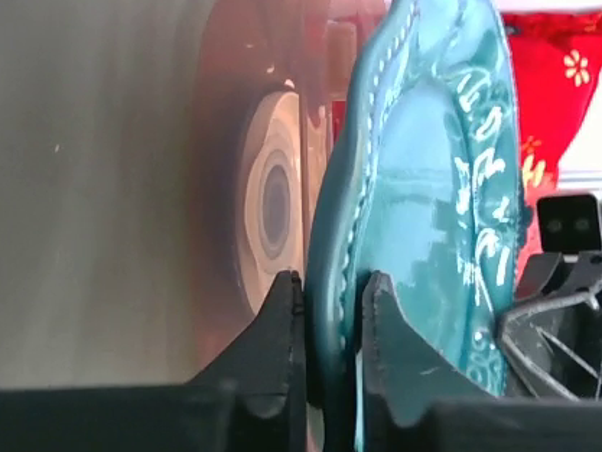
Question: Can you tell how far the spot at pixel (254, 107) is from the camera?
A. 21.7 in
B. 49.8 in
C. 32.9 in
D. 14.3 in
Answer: D.

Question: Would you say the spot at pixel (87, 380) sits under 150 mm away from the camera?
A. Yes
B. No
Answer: B.

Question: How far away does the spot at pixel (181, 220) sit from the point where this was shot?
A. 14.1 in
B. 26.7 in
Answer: A.

